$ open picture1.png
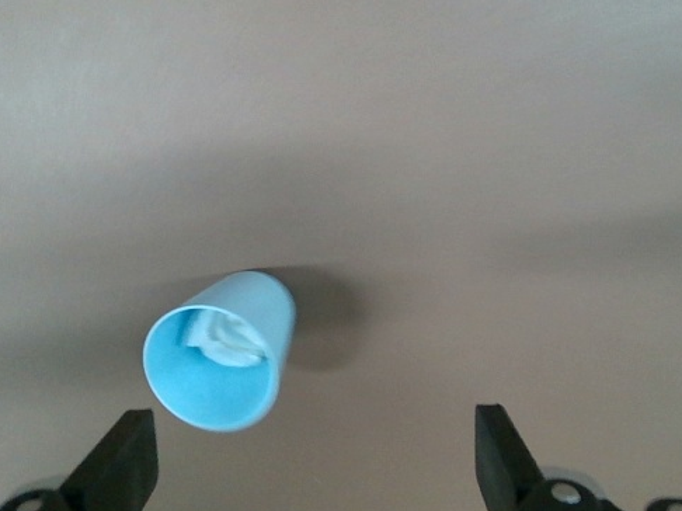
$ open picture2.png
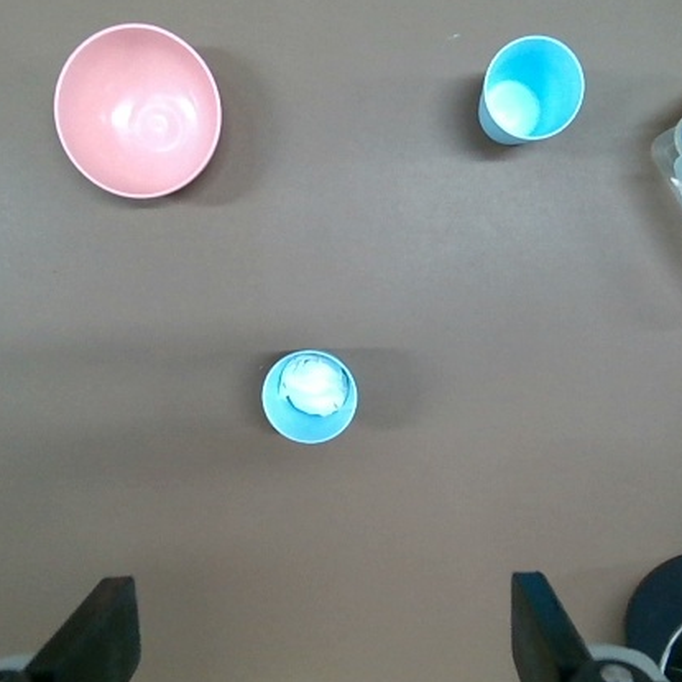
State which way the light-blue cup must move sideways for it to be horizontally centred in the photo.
left

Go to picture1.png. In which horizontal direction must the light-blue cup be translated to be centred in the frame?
right

